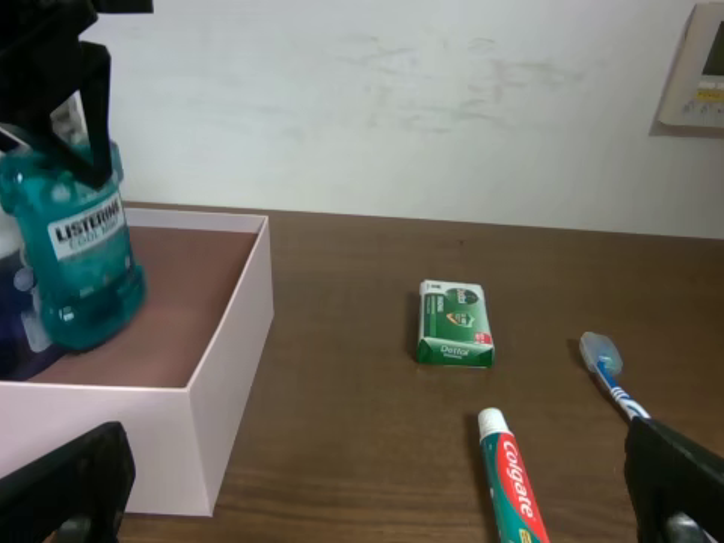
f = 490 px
i'm wondering: would 5.8 in forward take the fingertips past the toothpaste tube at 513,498? Return JSON. Answer: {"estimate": true}
Answer up or down. In the frame, which way is the toothpaste tube from the green carton at 453,326? Return JSON. Answer: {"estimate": "down"}
If the gripper picked up the toothpaste tube, would it bring it closer to the camera or farther from the camera to place it at the green carton at 453,326? Return JSON. Answer: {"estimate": "farther"}
hand right of the toothpaste tube? Return JSON. Answer: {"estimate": false}
Which way do you shift the gripper sideways to widen the gap between it and the green carton at 453,326? Return JSON. Answer: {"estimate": "left"}
